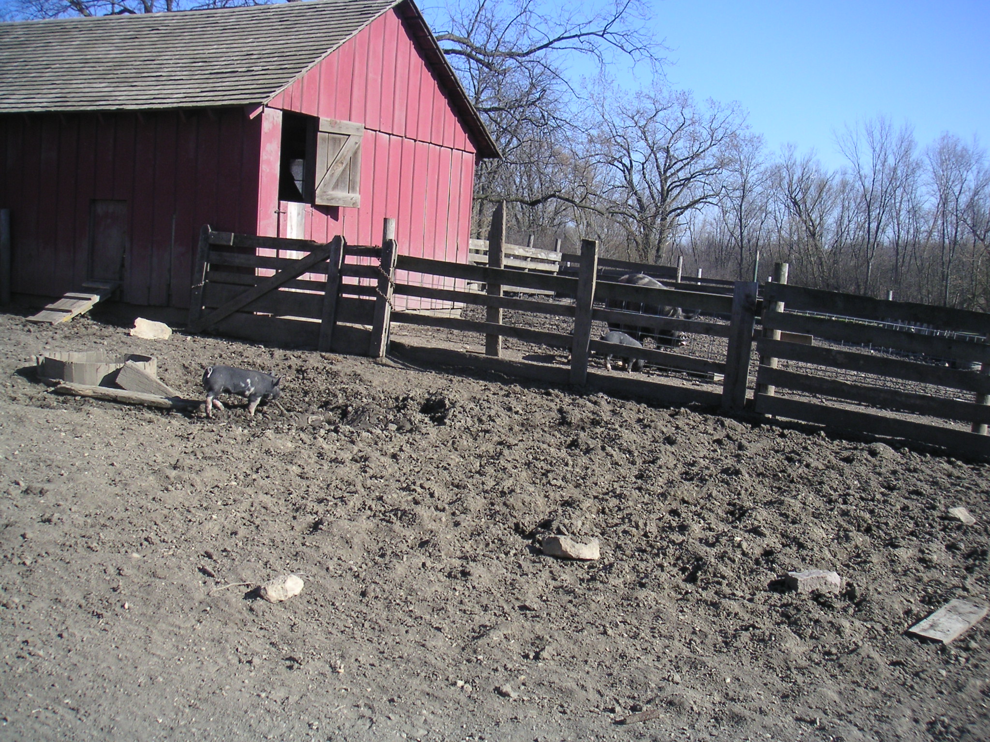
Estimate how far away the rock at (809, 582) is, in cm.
446.3
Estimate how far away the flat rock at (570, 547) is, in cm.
481.5
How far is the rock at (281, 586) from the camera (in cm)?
420.9
